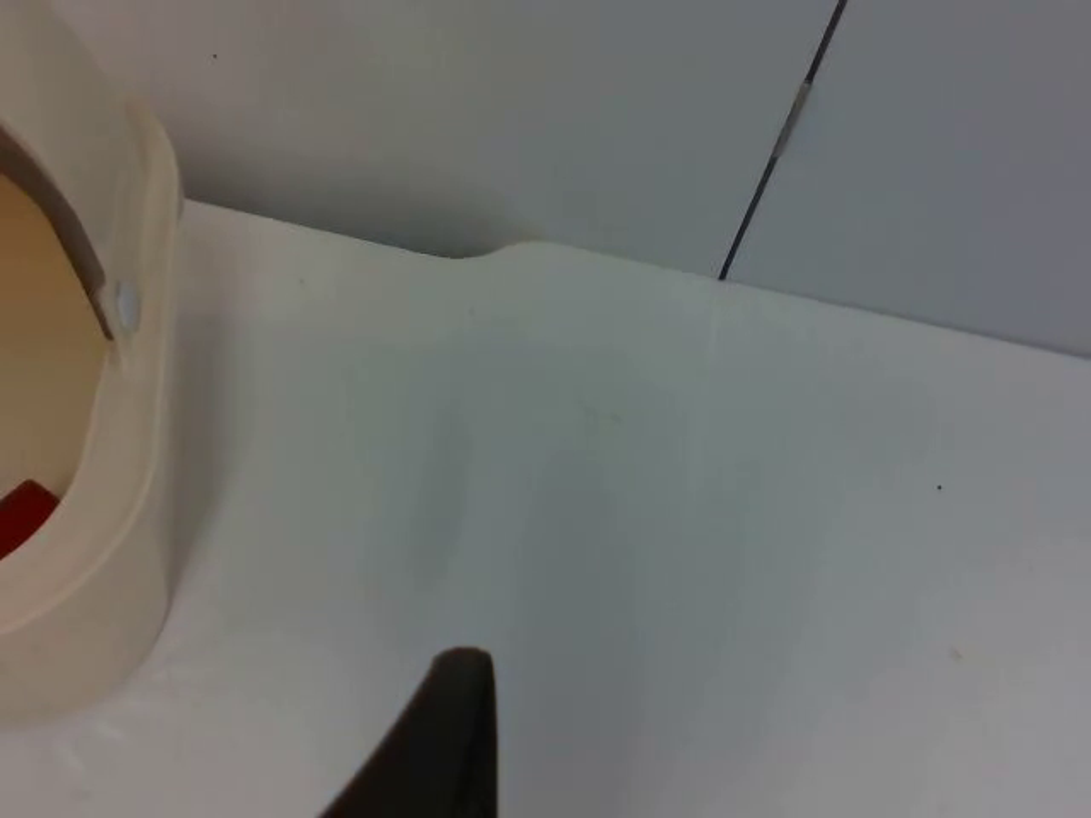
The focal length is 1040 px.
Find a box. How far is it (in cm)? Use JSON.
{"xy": [103, 428], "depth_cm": 35.7}
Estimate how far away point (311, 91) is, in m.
0.553
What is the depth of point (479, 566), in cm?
50.6
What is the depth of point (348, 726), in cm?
45.6
